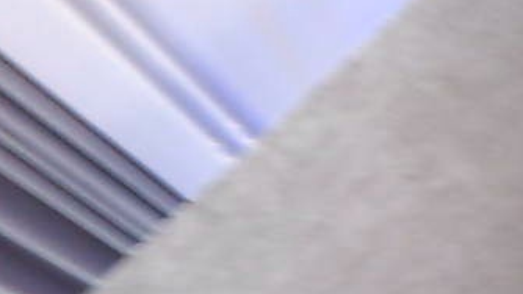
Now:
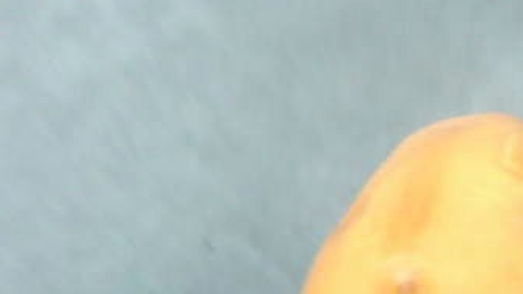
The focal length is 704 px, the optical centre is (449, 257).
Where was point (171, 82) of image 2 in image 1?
[436, 227]
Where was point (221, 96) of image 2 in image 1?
[475, 236]
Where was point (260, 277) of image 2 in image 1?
out of view
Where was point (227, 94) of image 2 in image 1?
[481, 235]
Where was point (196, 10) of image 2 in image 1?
[458, 164]
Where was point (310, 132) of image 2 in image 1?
out of view
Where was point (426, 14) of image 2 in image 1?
out of view
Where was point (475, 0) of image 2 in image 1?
out of view
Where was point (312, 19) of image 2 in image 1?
out of view
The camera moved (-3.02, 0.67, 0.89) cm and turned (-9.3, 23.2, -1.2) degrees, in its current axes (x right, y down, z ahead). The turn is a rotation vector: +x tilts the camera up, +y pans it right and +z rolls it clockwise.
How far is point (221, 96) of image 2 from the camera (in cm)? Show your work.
Match in image 1: (475, 236)
Lens distortion: small
Corrected for the turn = (475, 236) rotated by (9.3, -23.2, 1.2) degrees = (176, 110)
Parallax in x = 176 − 221 = -45 px
Pixels from centre = 176 − 449 = -273 px
Depth = (focal length × move right − pixels from centre × move ahead) ÷ parallax = (704 × (-3.02) − (-273) × 0.89) ÷ (-45) = (-2126.08 − (-242.97)) ÷ (-45) = -1883.11 ÷ (-45) = 41.8 cm
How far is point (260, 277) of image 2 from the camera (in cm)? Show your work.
Match in image 1: out of view, so can't triangulate
Estimated depth ≈ 37.9 cm
